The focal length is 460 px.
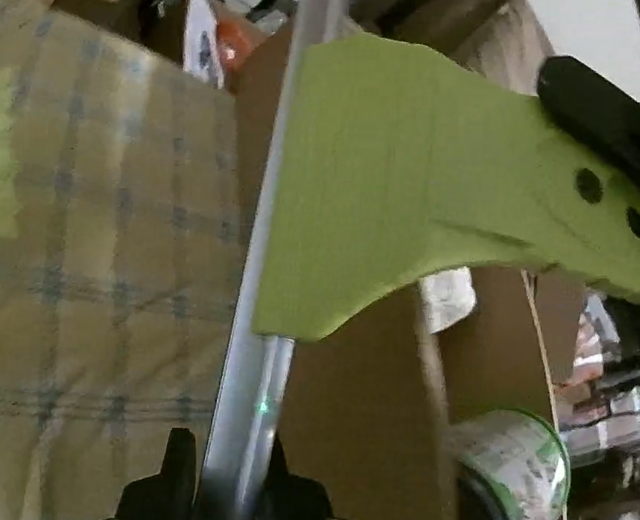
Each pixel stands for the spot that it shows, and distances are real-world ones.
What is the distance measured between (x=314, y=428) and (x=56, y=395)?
99 mm

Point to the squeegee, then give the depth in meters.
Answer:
(375, 182), 0.079 meters

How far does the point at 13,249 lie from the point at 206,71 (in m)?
0.472

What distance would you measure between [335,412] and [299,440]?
0.071 ft

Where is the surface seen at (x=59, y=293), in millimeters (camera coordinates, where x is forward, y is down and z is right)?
(151, 11, -96)

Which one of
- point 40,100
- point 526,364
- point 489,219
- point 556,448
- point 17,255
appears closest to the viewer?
point 489,219

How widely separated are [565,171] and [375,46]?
0.137 feet

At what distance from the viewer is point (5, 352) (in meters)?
0.126

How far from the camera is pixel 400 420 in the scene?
146 millimetres

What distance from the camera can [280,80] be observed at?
262mm

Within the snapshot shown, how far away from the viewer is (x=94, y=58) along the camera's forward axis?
0.213 m

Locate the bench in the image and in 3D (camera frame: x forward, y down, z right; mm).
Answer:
(48,264), at (152, -1, -101)

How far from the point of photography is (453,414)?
35.0cm

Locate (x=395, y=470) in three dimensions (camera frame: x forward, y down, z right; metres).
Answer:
(0.142, 0.068, 0.028)

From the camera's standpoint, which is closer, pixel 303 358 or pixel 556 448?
pixel 303 358

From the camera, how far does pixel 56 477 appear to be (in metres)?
0.121

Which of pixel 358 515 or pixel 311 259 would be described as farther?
pixel 358 515

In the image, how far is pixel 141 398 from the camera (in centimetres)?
16.0

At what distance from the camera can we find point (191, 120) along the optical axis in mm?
253
